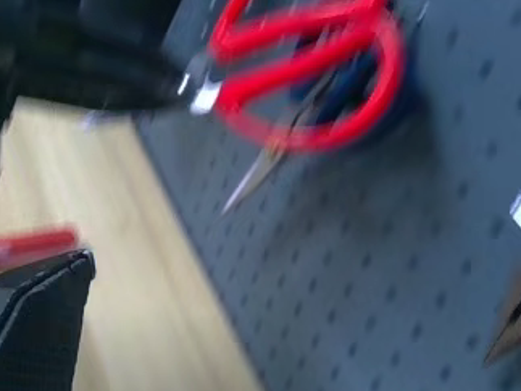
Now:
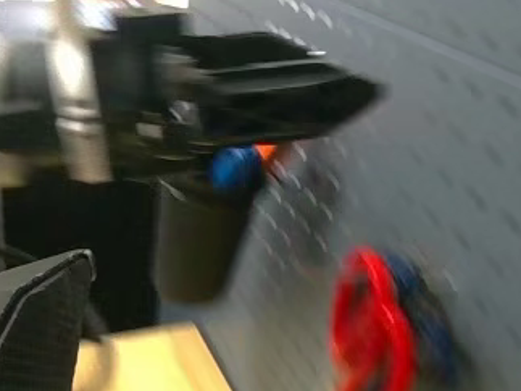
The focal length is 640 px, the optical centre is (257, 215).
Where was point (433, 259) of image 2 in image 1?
out of view
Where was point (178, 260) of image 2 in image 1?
out of view
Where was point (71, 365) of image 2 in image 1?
on the gripper
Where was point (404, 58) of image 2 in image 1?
out of view
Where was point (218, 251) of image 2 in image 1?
out of view
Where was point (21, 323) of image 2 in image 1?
on the gripper
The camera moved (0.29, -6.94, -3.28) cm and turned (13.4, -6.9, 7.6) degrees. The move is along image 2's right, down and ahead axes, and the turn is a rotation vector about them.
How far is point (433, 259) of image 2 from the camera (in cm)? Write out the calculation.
Match in image 1: out of view, so can't triangulate
Depth by eye ≈ 33.7 cm
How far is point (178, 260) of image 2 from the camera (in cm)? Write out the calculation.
Match in image 1: out of view, so can't triangulate
Depth by eye ≈ 44.9 cm
